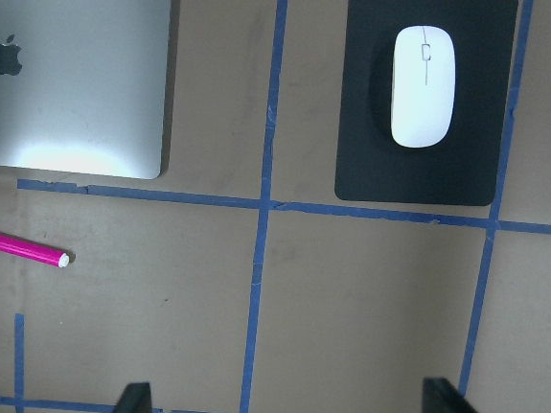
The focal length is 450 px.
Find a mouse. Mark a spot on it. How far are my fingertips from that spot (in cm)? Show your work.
Where the fingertips would meet: at (283, 390), depth ≈ 16.0 cm
Mouse: at (424, 57), depth ≈ 41.5 cm
Forward = object depth − fingertip depth = 41.5 − 16.0 = 25.5 cm
Right of the fingertips ≈ 15.0 cm
Down from the fingertips ≈ -21.9 cm
Distance = √(forward² + right² + down²) = √(25.5² + 15.0² + (-21.9)²) = 36.8 cm
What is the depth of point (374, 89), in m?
0.441
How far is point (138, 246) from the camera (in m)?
0.463
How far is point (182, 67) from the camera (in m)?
0.435
